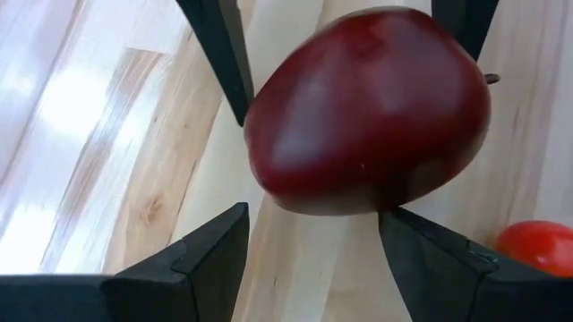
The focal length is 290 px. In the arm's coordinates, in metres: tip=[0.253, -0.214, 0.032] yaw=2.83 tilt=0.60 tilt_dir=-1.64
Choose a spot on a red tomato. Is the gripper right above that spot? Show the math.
Red tomato: at (534, 241)
Spot straight below the gripper: (315, 214)
Error right in the picture: about 0.080 m
Error up in the picture: about -0.011 m
Picture right, in the arm's axes = (cos(yaw), sin(yaw)) = (cos(2.83), sin(2.83)) = (-0.952, 0.307)
Picture up, in the arm's axes = (-sin(yaw), cos(yaw)) = (-0.307, -0.952)
Move = error right * picture right + error up * picture up = 0.080 * (-0.952, 0.307) + (-0.011) * (-0.307, -0.952) = (-0.073, 0.035) m
Target = tip + move = (0.253, -0.214) + (-0.073, 0.035) = (0.180, -0.179) m
Distance to move = sqrt((-0.073)^2 + 0.035^2) = 0.081 m
Lined up (within 0.02 m)? 0.081 >= 0.02, so no
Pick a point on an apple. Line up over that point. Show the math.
Apple: at (367, 122)
Spot straight below the gripper: (315, 214)
Error right in the picture: about 0.017 m
Error up in the picture: about 0.022 m
Picture right, in the arm's axes = (cos(yaw), sin(yaw)) = (cos(2.83), sin(2.83)) = (-0.952, 0.307)
Picture up, in the arm's axes = (-sin(yaw), cos(yaw)) = (-0.307, -0.952)
Move = error right * picture right + error up * picture up = 0.017 * (-0.952, 0.307) + 0.022 * (-0.307, -0.952) = (-0.023, -0.016) m
Target = tip + move = (0.253, -0.214) + (-0.023, -0.016) = (0.230, -0.230) m
Distance to move = sqrt((-0.023)^2 + (-0.016)^2) = 0.028 m
Lined up already (within 0.02 m)? 0.028 >= 0.02, so no
